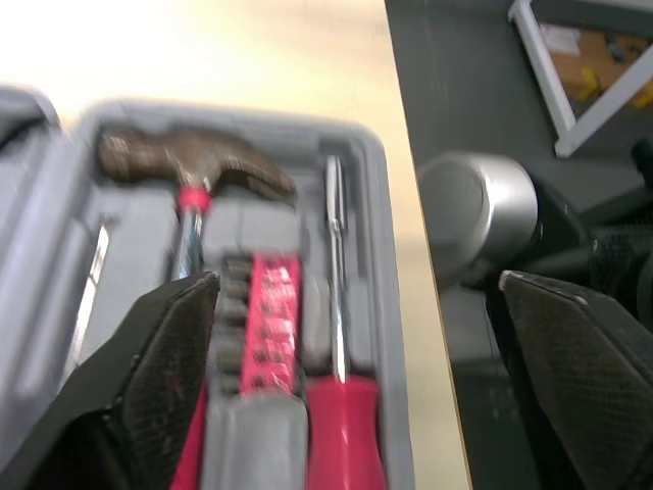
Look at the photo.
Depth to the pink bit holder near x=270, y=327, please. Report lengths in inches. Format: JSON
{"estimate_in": 5.1}

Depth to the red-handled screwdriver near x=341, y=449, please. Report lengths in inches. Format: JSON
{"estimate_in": 4.4}

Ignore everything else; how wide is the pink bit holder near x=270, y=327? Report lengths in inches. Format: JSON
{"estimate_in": 0.7}

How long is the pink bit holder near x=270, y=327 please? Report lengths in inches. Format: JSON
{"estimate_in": 1.7}

